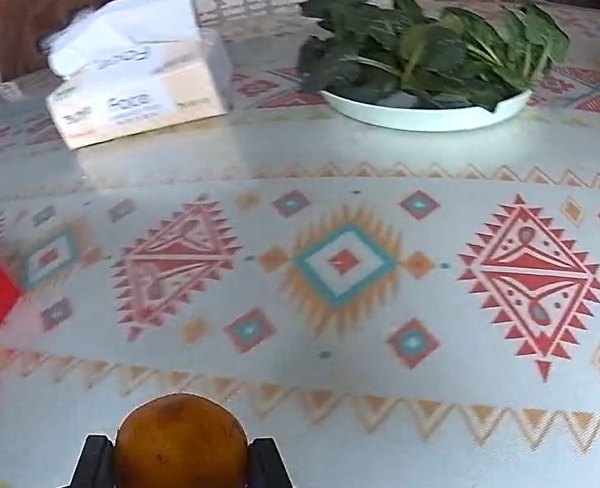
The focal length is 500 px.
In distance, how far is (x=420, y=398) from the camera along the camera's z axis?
17.9 centimetres

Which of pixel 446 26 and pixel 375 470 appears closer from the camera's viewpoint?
pixel 375 470

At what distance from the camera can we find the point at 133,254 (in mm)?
273

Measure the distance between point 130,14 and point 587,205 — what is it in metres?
0.348

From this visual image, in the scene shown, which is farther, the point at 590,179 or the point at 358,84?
the point at 358,84

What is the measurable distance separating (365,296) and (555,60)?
0.224m

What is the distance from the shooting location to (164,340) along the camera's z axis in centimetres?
22.0

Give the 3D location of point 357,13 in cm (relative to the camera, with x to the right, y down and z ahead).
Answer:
(5.1, -17.1, 34.2)

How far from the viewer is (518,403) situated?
0.170 m

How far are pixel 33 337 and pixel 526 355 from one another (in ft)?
0.796

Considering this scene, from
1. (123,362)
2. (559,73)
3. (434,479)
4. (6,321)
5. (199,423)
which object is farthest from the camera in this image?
(559,73)

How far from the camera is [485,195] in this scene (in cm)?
26.1

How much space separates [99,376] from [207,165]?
6.64 inches

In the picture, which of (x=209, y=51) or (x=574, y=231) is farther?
(x=209, y=51)

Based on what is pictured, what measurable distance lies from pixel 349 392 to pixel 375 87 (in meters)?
0.212

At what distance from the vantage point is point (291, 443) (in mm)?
173

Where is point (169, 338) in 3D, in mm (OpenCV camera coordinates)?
(-60, 43, 221)

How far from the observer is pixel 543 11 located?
0.286 metres

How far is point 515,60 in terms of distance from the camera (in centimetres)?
30.1

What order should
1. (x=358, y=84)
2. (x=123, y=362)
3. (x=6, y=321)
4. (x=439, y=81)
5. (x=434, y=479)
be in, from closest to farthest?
(x=434, y=479) → (x=123, y=362) → (x=6, y=321) → (x=439, y=81) → (x=358, y=84)

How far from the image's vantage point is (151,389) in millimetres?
199

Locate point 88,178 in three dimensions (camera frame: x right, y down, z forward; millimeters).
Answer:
(-159, -54, 355)

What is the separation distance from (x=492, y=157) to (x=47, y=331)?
0.910 ft
